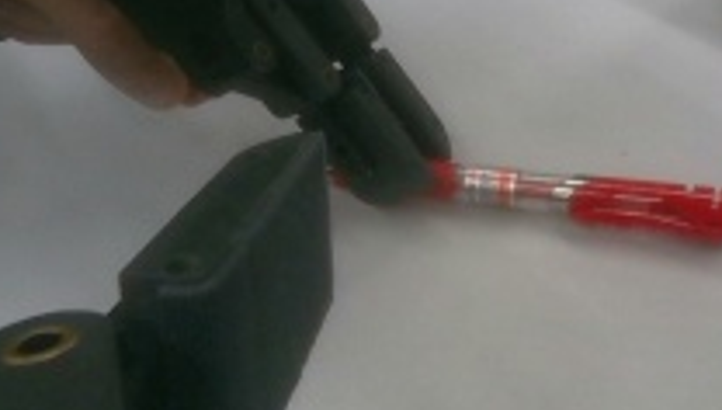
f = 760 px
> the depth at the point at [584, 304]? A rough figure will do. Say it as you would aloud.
Two hundred two millimetres
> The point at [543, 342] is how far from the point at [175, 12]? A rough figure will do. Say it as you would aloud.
One hundred twenty-two millimetres
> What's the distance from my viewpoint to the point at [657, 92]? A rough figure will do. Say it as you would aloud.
Two hundred fifty-four millimetres
